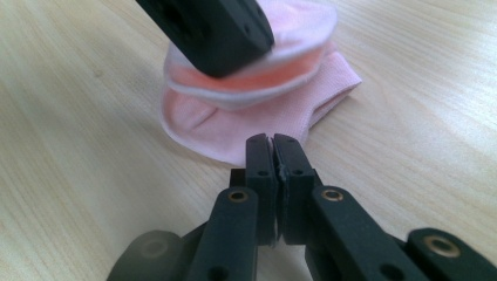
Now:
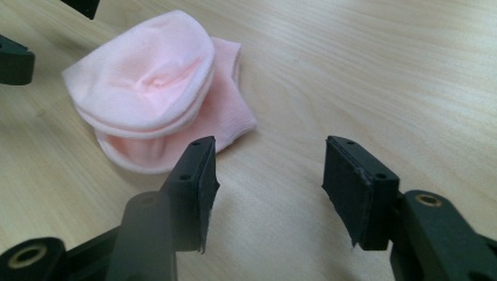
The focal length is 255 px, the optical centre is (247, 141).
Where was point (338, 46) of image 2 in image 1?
[405, 35]
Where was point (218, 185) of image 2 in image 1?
hidden
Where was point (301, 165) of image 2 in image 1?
[377, 150]
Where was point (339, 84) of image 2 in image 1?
[409, 74]
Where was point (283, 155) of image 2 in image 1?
[357, 138]
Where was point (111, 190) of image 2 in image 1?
[180, 157]
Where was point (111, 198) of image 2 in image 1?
[180, 166]
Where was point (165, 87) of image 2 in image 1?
hidden
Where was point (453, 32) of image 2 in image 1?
out of view
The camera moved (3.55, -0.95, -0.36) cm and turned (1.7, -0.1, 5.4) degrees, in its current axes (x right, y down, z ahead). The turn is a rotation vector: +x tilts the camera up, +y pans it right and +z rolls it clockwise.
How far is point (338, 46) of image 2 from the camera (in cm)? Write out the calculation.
In image 1: (405, 35)
Lens distortion: small
Corrected for the turn = (405, 35) rotated by (-1.7, 0.1, -5.4) degrees = (393, 29)
Shift in x = 393 - 338 = 55 px
Pixels from centre = 393 - 247 = 146 px
Depth = (focal length * move right - pixels from centre * move ahead) / shift = (255 * 3.55 - 146 * (-0.36)) / 55 = (905.25 - (-52.56)) / 55 = 957.81 / 55 = 17.4 cm
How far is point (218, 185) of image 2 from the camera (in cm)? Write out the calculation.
In image 1: hidden, so can't triangulate
Depth by eye: about 11.7 cm
